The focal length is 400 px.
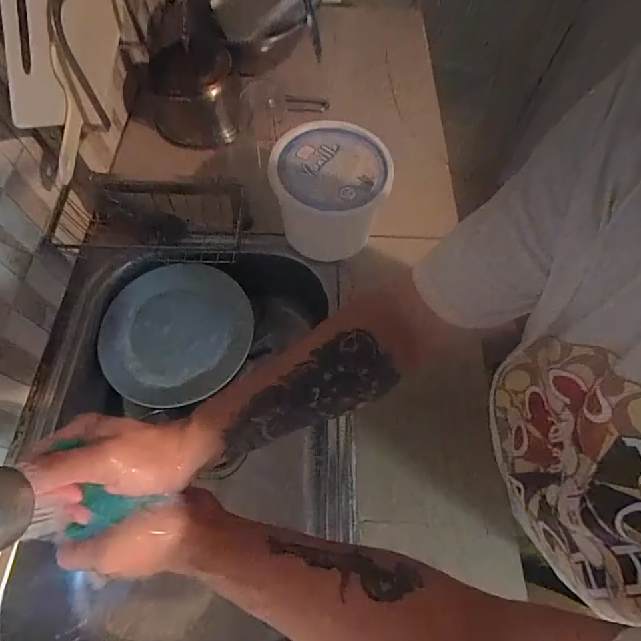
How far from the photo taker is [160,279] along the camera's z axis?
2.058ft

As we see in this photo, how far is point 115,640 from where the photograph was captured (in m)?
0.503

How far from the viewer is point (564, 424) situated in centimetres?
34.1

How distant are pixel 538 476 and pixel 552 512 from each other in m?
0.036

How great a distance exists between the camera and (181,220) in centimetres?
59.5

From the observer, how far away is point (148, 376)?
1.860 ft

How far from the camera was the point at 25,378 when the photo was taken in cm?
48.9

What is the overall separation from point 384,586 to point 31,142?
2.037 ft

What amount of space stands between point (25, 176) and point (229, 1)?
1.795 feet

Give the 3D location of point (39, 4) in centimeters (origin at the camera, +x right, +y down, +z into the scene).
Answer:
(-29.3, -32.9, 41.3)

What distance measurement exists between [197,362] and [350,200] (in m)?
0.319

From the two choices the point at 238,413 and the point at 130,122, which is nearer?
the point at 238,413

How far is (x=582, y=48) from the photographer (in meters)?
0.611

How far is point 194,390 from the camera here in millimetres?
561

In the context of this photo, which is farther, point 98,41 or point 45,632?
point 98,41

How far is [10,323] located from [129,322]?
0.149 metres

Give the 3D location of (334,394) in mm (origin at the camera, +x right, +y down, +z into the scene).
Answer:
(12, 64, 340)

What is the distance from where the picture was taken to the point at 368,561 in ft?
0.953

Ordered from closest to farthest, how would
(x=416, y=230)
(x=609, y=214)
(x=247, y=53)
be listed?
(x=609, y=214), (x=247, y=53), (x=416, y=230)

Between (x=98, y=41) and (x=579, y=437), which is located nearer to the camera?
(x=579, y=437)

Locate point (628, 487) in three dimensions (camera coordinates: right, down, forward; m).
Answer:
(0.203, 0.110, 0.262)

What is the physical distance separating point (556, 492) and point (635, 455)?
0.084m

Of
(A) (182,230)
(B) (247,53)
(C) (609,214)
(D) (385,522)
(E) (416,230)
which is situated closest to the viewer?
(C) (609,214)
